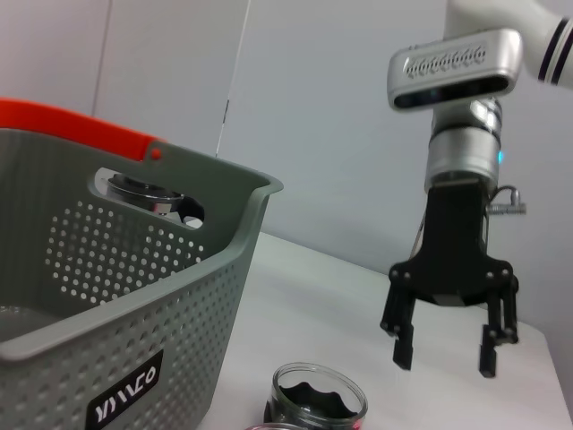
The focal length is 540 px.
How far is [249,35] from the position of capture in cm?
95.5

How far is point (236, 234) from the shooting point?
346 millimetres

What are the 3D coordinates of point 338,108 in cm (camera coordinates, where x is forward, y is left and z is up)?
(92.7, -9.9, 18.7)

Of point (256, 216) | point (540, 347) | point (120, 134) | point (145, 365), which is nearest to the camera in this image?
point (145, 365)

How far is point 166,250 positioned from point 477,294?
9.85 inches

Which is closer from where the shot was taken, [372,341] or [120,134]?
[120,134]

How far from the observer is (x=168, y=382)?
1.022ft

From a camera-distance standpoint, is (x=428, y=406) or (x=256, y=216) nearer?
(x=256, y=216)

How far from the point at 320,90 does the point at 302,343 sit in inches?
19.24

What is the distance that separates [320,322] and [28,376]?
19.53 inches

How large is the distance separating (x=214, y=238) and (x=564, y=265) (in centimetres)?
63.5

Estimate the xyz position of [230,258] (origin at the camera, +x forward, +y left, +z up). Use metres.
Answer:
(0.325, 0.030, -0.024)

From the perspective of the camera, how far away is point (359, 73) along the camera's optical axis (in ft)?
2.971

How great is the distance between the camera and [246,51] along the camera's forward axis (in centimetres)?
96.2

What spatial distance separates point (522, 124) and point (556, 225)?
0.534ft

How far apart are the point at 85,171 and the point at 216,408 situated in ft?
0.753

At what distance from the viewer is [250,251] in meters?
0.386

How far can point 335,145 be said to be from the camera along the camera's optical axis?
93.9 centimetres

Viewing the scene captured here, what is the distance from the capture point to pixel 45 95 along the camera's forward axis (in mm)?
548

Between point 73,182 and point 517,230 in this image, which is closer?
point 73,182

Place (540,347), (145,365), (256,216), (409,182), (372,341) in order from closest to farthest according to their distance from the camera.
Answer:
(145,365)
(256,216)
(372,341)
(540,347)
(409,182)

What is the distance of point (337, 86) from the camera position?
0.921 meters

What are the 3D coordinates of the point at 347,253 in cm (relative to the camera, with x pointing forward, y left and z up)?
(95.9, -11.8, -6.0)
